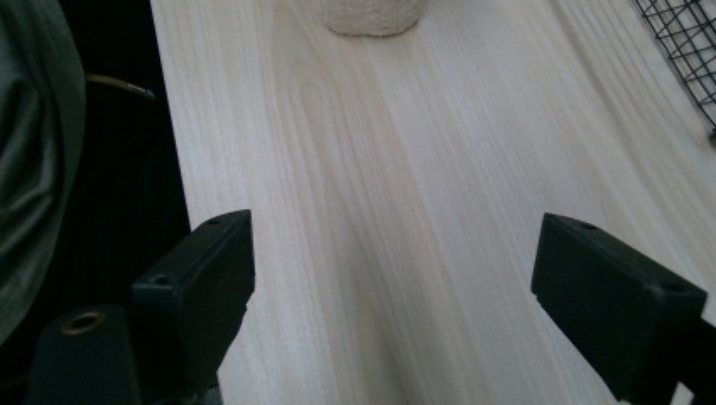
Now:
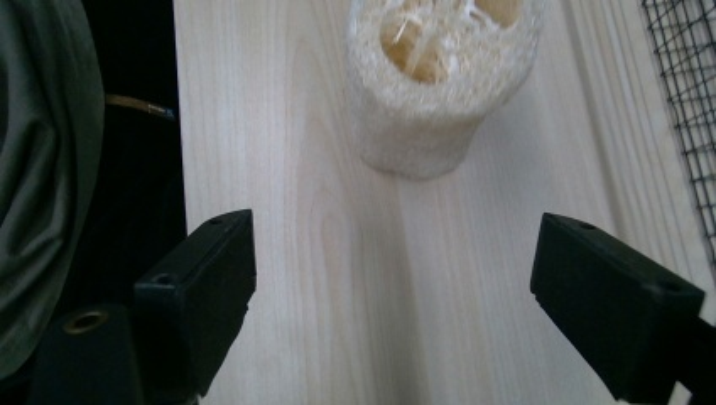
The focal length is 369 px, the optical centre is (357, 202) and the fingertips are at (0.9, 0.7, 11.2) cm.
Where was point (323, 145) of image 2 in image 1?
[292, 26]
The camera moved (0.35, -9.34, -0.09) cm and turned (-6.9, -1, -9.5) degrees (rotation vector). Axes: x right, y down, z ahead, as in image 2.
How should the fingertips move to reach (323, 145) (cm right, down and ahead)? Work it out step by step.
In image 1: (292, 26)
Lens distortion: small
Corrected for the turn = (292, 26) rotated by (6.9, 1, 9.5) degrees = (330, -40)
Parallax in y = -40 - 145 = -185 px
Pixels from centre = -40 - 202 = -242 px
Depth = (focal length · move down - pixels from centre · move ahead) / parallax = (369 · (-9.34) - (-242) · (-0.09)) / (-185) = (-3446.46 - 21.78) / (-185) = -3468.24 / (-185) = 18.7 cm
Right of the camera = (x - centre x) · depth / focal length = (323 - 357) · 18.7 / 369 = -1.7 cm
Down from the camera = (y - centre y) · depth / focal length = (145 - 202) · 18.7 / 369 = -2.9 cm
From the fingertips = (right, down, depth) - fingertips = (-1.7, -2.9, 18.7) - (0.9, 0.7, 11.2) = (-2.6, -3.6, 7.5) cm
Between the fingers? no
